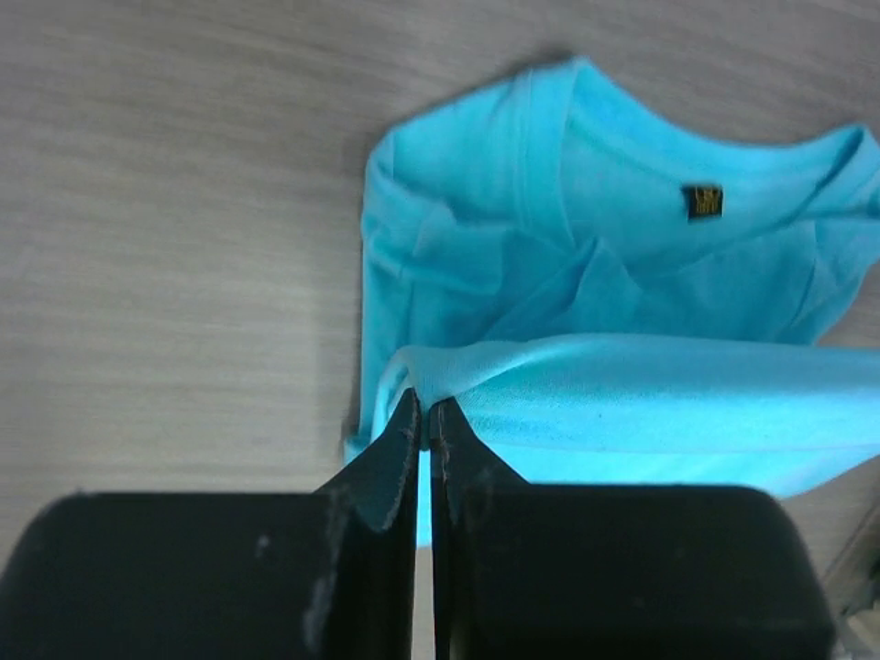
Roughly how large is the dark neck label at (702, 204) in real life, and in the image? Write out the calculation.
Physical span ≈ 1.6 cm
Edges: (702, 184), (702, 219)
Apparent span = 219 − 184 = 35 px
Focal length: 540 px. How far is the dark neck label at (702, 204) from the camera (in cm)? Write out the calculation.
Distance = focal length × physical span ÷ apparent span = 540 × 1.6 ÷ 35 = 24.7 cm
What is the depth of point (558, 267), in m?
0.250
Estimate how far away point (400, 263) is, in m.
0.229
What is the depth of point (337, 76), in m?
0.196
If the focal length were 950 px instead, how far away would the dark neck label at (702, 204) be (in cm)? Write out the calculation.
Distance = focal length × physical span ÷ apparent span = 950 × 1.6 ÷ 35 = 43.4 cm
